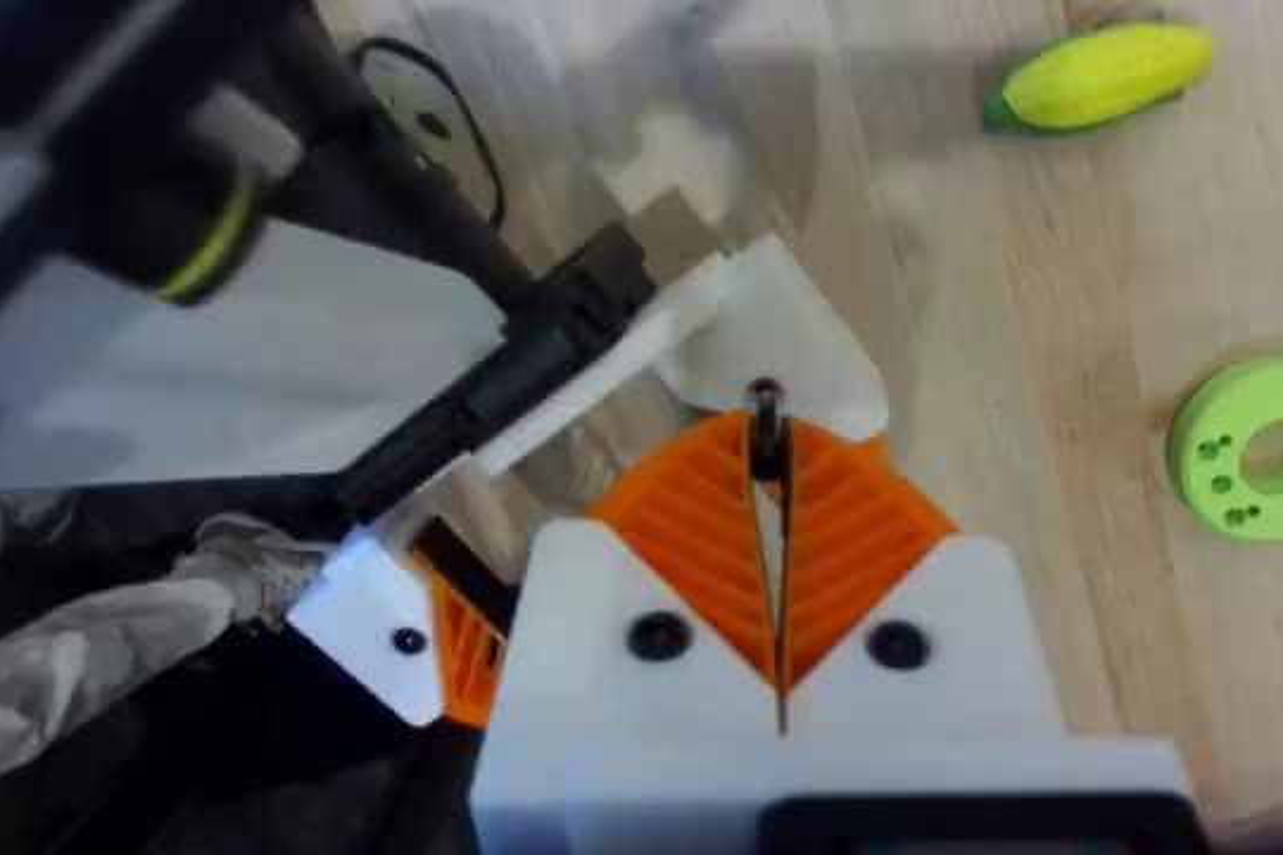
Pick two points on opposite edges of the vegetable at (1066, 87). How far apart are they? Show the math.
Real span ≈ 9.0 cm
Edge pixels: (982, 116), (1210, 40)
Span in pixels = √((1210 - 982)² + (116 - 40)²) = 240 px
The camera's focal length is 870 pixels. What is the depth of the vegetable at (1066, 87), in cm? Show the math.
Distance = focal length × real span / span in pixels = 870 × 9.0 / 240 = 32.6 cm
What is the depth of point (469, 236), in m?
0.213
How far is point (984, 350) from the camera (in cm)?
40.0
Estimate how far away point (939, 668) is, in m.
0.126
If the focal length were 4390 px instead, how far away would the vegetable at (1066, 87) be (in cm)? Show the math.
Distance = focal length × real span / span in pixels = 4390 × 9.0 / 240 = 164.6 cm
